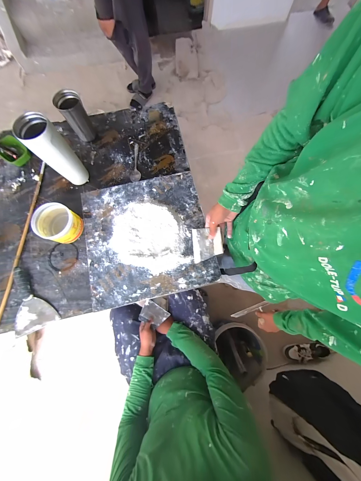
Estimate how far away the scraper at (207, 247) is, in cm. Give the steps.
Edge pixels: (198, 228), (198, 263)
True span across the line of sight: about 10.8 cm
Span in pixels = 263 - 228 = 35 px
Focal length: about 170 px
Distance from the camera = focal length * true span / span in pixels = 170 * 10.8 / 35 = 52.5 cm
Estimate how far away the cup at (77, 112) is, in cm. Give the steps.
Edge pixels: (58, 90), (95, 138)
True span across the line of sight: about 22.1 cm
Span in pixels = sqrt((95 - 58)^2 + (138 - 90)^2) = 61 px
Distance from the camera = focal length * true span / span in pixels = 170 * 22.1 / 61 = 61.6 cm
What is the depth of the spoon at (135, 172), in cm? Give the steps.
Edge pixels: (135, 143), (135, 182)
True span across the line of sight: about 14.9 cm
Span in pixels = 182 - 143 = 39 px
Distance from the camera = focal length * true span / span in pixels = 170 * 14.9 / 39 = 64.9 cm
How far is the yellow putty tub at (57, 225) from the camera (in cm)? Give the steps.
Edge pixels: (30, 223), (83, 223)
True span across the line of sight: about 17.3 cm
Span in pixels = 83 - 30 = 53 px
Distance from the camera = focal length * true span / span in pixels = 170 * 17.3 / 53 = 55.5 cm
